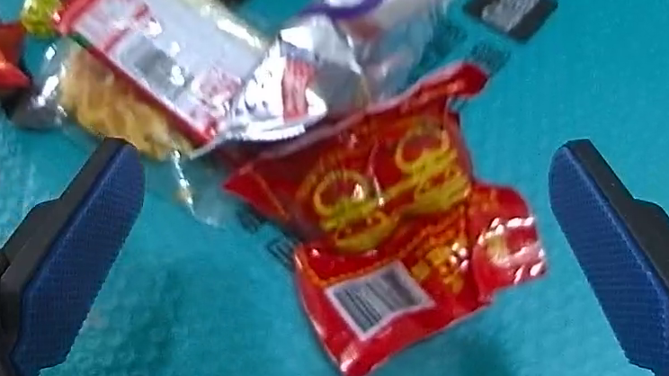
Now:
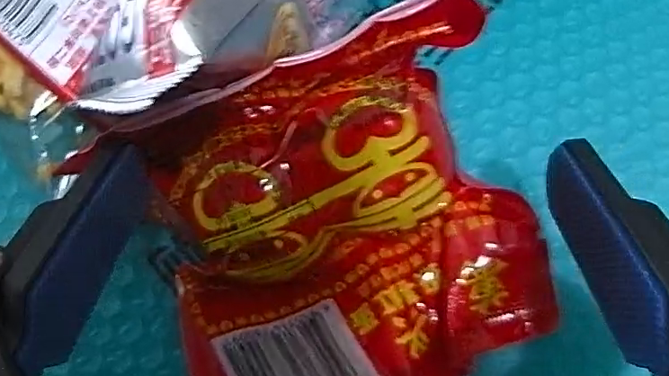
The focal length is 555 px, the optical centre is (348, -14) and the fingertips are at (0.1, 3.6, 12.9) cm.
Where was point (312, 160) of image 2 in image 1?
[387, 168]
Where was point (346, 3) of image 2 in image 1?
[395, 76]
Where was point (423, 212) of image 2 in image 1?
[454, 199]
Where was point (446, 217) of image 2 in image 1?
[468, 204]
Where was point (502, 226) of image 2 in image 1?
[504, 209]
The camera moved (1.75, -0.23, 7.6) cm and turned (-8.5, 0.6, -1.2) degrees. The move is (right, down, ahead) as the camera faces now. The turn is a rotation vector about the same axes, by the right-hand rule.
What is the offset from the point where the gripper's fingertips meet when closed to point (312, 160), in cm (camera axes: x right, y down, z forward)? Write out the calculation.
Match in image 1: (387, 168)
Lens distortion: small
Corrected for the turn = (387, 168) rotated by (8.5, -0.6, 1.2) degrees = (377, 81)
Shift in y = 81 - 160 = -79 px
Pixels from centre = 81 - (-14) = 95 px
Depth = (focal length * move down - pixels from centre * move ahead) / shift = (555 * (-0.23) - 95 * 7.6) / (-79) = (-127.65 - 722) / (-79) = -849.65 / (-79) = 10.8 cm
Right of the camera = (x - centre x) * depth / focal length = (312 - 348) * 10.8 / 555 = -0.7 cm
Down from the camera = (y - centre y) * depth / focal length = (160 - (-14)) * 10.8 / 555 = 3.4 cm
From the fingertips = (right, down, depth) - fingertips = (-0.7, 3.4, 10.8) - (0.1, 3.6, 12.9) = (-0.8, -0.2, -2.1) cm
Between the fingers? yes
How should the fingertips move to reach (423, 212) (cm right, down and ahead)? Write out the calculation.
Match in image 1: (454, 199)
Lens distortion: significant, but it mostly cancels in the depth
Corrected for the turn = (454, 199) rotated by (8.5, -0.6, 1.2) degrees = (440, 111)
Shift in y = 111 - 212 = -101 px
Pixels from centre = 111 - (-14) = 125 px
Depth = (focal length * move down - pixels from centre * move ahead) / shift = (555 * (-0.23) - 125 * 7.6) / (-101) = (-127.65 - 950) / (-101) = -1077.65 / (-101) = 10.7 cm
Right of the camera ≈ 1.5 cm
Down from the camera ≈ 4.7 cm
From the fingertips = (right, down, depth) - fingertips = (1.5, 4.7, 10.7) - (0.1, 3.6, 12.9) = (1.4, 1.1, -2.2) cm
Between the fingers? yes
